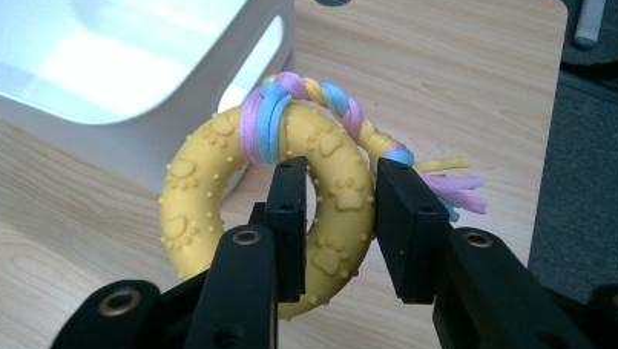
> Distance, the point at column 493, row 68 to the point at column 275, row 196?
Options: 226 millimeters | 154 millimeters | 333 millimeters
333 millimeters
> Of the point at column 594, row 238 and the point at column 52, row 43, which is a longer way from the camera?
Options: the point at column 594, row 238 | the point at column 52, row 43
the point at column 594, row 238
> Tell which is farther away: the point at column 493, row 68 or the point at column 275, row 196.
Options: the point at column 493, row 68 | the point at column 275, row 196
the point at column 493, row 68
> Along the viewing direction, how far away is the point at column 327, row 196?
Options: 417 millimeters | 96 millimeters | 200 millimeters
96 millimeters
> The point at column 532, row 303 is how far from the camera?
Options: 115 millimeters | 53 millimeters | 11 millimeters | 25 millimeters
53 millimeters
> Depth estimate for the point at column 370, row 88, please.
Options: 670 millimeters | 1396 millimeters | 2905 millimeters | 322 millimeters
322 millimeters
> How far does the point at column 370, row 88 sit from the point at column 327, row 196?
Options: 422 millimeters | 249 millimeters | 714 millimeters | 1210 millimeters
249 millimeters
